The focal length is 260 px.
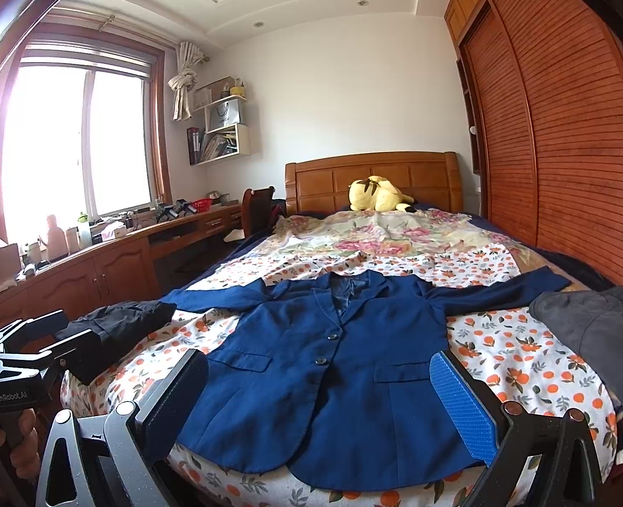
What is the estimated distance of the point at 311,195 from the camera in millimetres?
2184

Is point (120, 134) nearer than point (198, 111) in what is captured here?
Yes

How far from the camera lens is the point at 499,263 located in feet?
2.375

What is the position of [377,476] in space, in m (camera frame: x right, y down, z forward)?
(0.070, 0.235, 0.200)

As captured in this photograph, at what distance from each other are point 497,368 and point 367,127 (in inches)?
83.86

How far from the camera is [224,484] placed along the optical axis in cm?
22.8

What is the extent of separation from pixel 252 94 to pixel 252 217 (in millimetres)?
1418

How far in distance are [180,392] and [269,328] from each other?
1.634 ft

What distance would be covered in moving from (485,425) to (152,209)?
2160mm

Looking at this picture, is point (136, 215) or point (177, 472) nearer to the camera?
point (177, 472)

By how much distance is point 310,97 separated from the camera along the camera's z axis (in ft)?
6.803

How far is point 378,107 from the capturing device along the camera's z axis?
77.19 inches

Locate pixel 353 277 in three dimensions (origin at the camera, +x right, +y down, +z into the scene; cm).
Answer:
(13.6, 7.7, 85.1)

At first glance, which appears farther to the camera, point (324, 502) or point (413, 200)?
point (413, 200)

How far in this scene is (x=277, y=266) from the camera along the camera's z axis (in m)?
1.048

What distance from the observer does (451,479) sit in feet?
0.567

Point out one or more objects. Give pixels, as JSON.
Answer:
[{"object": "dark grey garment", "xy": [604, 331]}]

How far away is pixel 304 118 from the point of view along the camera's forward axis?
2.138 metres
